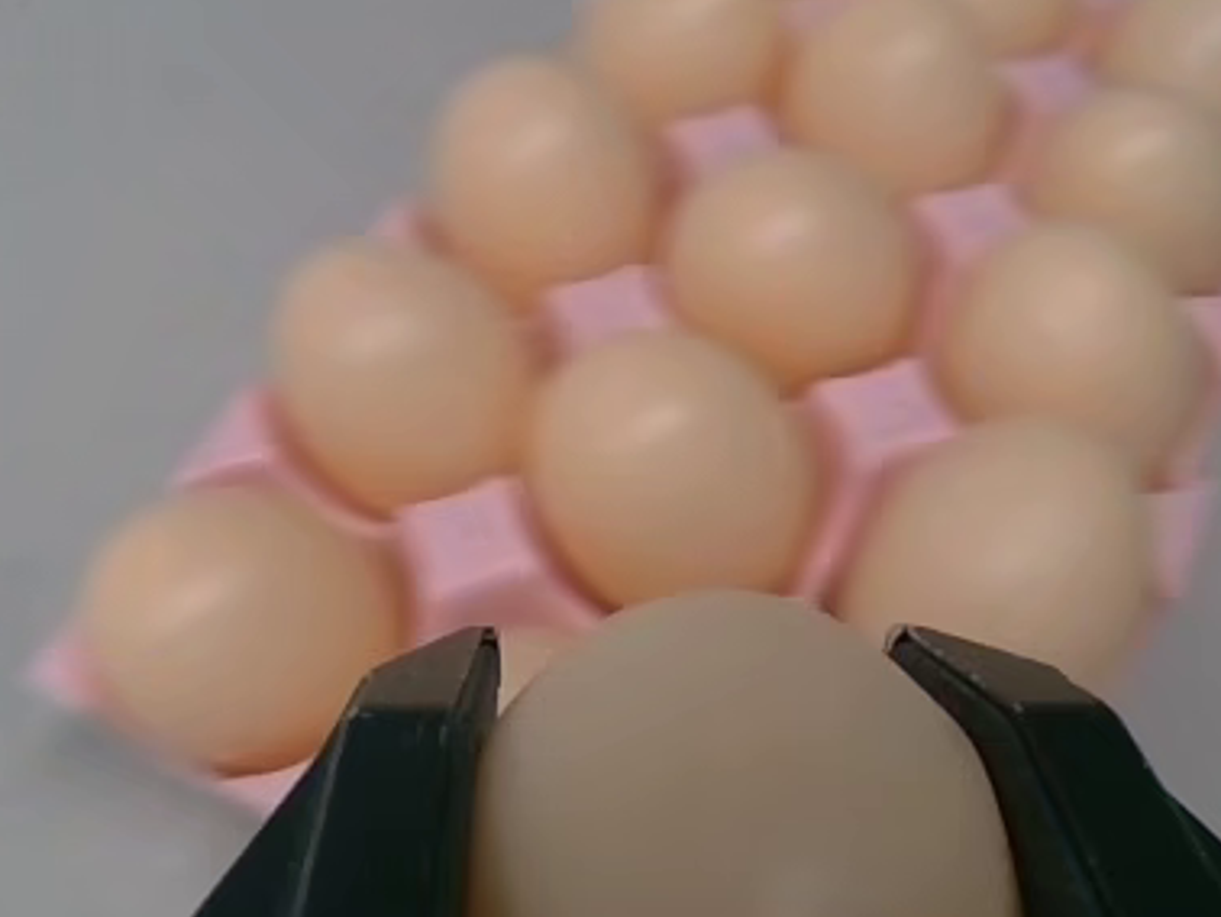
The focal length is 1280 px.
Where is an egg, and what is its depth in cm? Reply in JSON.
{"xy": [237, 615], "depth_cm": 15.6}
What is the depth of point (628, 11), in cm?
21.9
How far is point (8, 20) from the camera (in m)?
0.276
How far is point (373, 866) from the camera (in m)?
0.066
